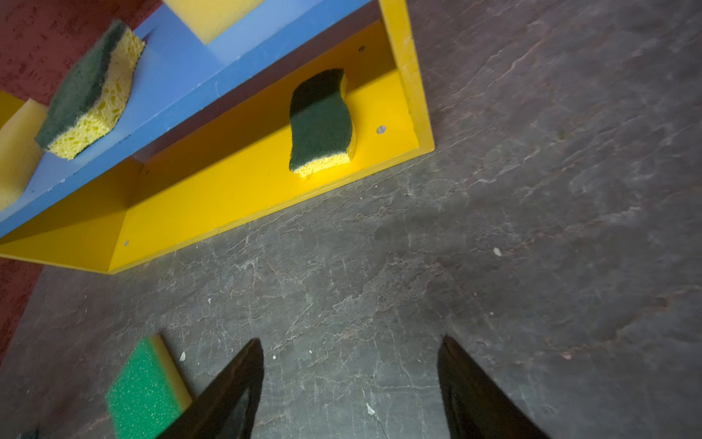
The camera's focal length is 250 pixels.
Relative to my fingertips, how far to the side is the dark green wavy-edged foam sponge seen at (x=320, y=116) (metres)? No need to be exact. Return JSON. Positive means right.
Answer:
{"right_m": -0.03}
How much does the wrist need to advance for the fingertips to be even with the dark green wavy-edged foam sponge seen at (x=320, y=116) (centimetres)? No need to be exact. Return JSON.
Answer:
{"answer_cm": 21}
